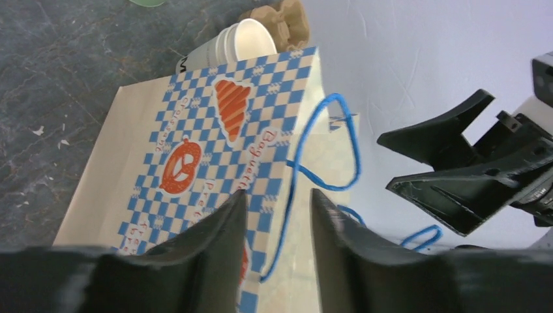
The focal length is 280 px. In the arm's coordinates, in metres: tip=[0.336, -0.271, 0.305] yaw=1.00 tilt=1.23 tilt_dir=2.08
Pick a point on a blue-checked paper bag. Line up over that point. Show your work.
Blue-checked paper bag: at (202, 125)
Spot straight below the gripper: (75, 189)
Error right in the picture ≈ 0.039 m
Error up in the picture ≈ 0.058 m
Picture right, in the arm's axes = (cos(yaw), sin(yaw)) = (cos(1.00), sin(1.00)) = (0.540, 0.841)
Picture up, in the arm's axes = (-sin(yaw), cos(yaw)) = (-0.841, 0.540)
Move = error right * picture right + error up * picture up = 0.039 * (0.540, 0.841) + 0.058 * (-0.841, 0.540) = (-0.028, 0.064) m
Goal = tip + move = (0.336, -0.271) + (-0.028, 0.064) = (0.308, -0.207) m
Length of the move = sqrt((-0.028)^2 + 0.064^2) = 0.070 m
Lined up before moving (within 0.02 m)? 0.070 >= 0.02, so no
